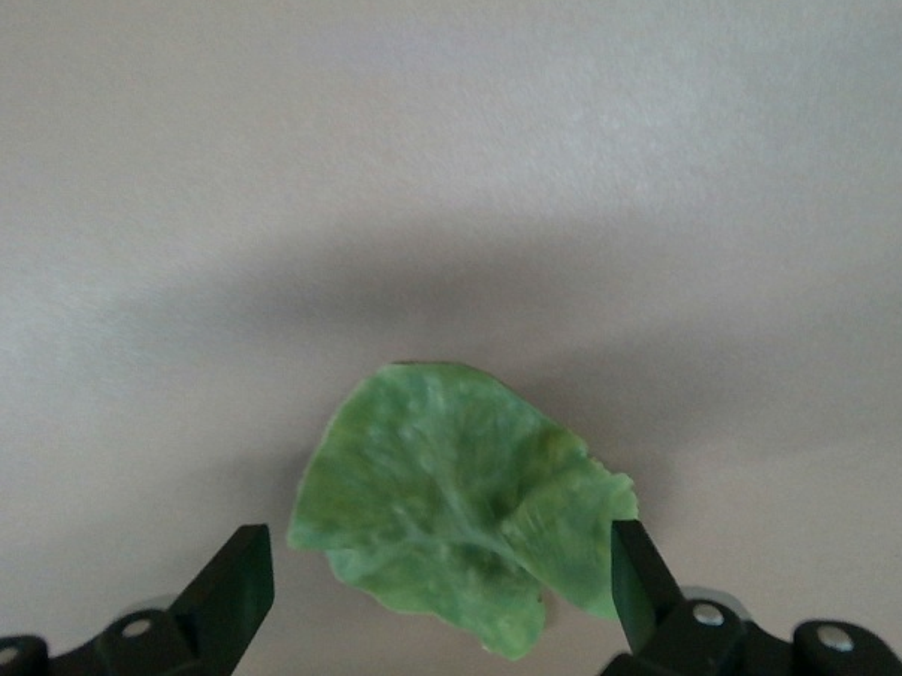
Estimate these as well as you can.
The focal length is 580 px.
Along the camera's viewing axis, the wrinkly green lettuce is 8 inches out.
